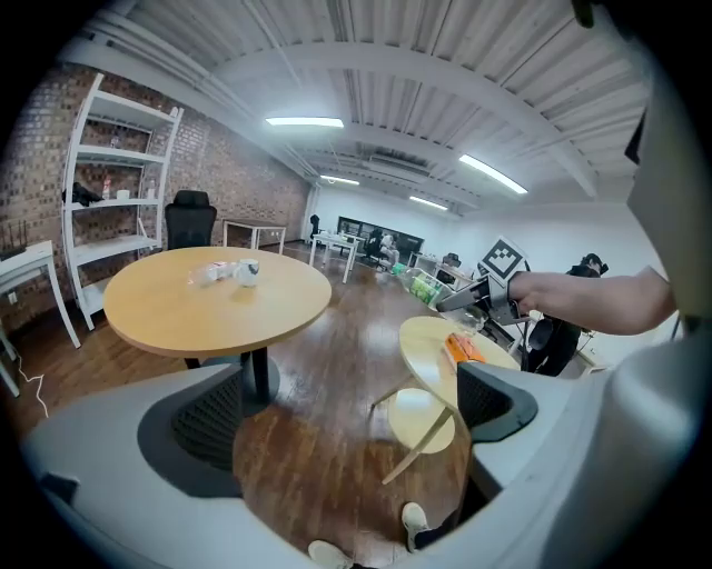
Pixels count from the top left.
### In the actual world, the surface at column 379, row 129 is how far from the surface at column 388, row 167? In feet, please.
3.3 feet

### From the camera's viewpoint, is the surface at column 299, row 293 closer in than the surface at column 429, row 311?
yes

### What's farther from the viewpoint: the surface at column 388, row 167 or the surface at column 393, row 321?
the surface at column 388, row 167

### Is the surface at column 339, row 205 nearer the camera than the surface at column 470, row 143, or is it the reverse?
the surface at column 470, row 143

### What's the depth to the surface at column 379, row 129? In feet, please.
7.7 feet

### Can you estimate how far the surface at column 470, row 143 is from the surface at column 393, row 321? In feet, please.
10.3 feet

